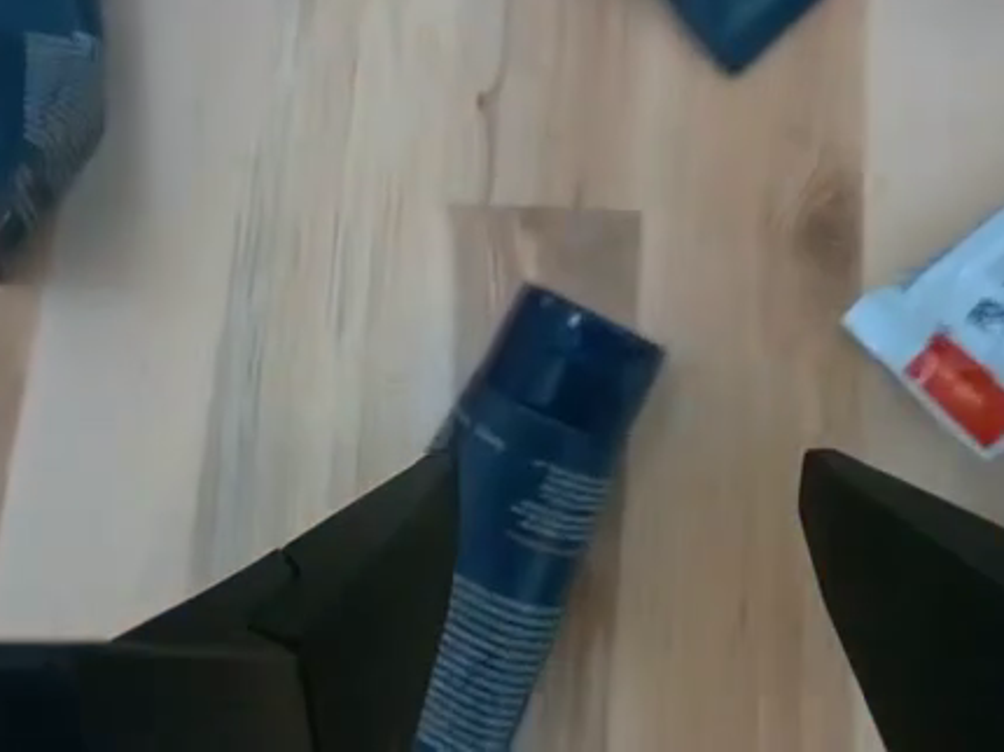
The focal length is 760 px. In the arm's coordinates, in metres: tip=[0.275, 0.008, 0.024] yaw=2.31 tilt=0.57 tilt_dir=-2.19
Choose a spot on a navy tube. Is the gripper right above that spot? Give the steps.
Navy tube: at (531, 524)
Where the gripper would land: (651, 478)
Gap right in the image ~ -0.019 m
Gap up in the image ~ -0.008 m
Image right, in the arm's axes = (cos(yaw), sin(yaw)) = (cos(2.31), sin(2.31)) = (-0.674, 0.739)
Image up, in the arm's axes = (-sin(yaw), cos(yaw)) = (-0.739, -0.674)
Move = gap right * image right + gap up * image up = -0.019 * (-0.674, 0.739) + (-0.008) * (-0.739, -0.674) = (0.019, -0.009) m
Target = tip + move = (0.275, 0.008) + (0.019, -0.009) = (0.294, -0.001) m
Distance to move = sqrt(0.019**2 + (-0.009)**2) = 0.021 m
Lined up (within 0.02 m)? 0.021 >= 0.02, so no
